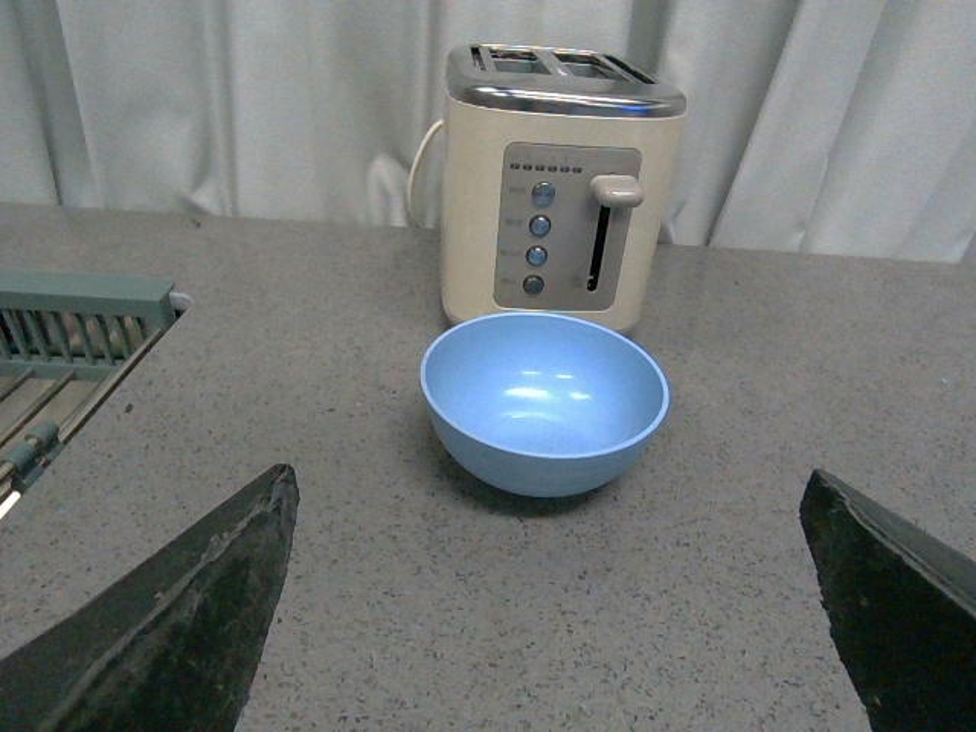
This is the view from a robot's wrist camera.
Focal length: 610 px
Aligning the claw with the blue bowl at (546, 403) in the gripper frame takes 1 inch to the right and 6 inches down.
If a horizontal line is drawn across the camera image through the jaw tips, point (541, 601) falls below it.
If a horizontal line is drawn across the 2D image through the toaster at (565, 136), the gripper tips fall below it.
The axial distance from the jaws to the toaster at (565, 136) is 13 inches.
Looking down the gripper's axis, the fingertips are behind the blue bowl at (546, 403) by 10 inches.
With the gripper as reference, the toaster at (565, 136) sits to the right.
